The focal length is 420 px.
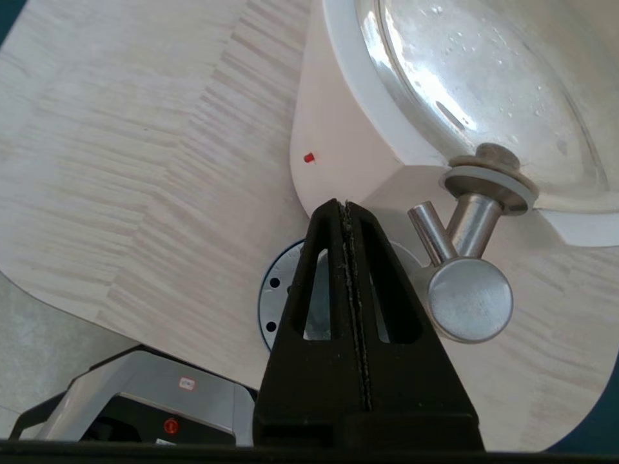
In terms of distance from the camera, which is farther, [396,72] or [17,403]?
[17,403]

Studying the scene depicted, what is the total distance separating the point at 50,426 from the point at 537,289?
89.9cm

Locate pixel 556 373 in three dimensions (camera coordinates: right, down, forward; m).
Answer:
(0.236, 0.135, 0.396)

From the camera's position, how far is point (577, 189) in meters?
0.153

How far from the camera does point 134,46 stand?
395 mm

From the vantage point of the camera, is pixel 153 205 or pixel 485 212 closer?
pixel 485 212

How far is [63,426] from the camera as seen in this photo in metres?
0.803

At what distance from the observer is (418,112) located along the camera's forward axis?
154mm

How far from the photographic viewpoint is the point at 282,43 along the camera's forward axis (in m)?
0.411

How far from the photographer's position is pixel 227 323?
371 millimetres

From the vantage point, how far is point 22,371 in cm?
104.7

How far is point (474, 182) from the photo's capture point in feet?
0.492

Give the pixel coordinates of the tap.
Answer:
(469, 257)

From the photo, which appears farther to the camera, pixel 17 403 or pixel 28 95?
pixel 17 403

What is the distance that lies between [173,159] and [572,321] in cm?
41.4

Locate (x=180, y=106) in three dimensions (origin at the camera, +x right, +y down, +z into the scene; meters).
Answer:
(-0.123, -0.119, 0.392)

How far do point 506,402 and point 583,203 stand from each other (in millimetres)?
297

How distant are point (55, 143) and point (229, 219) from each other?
6.85 inches
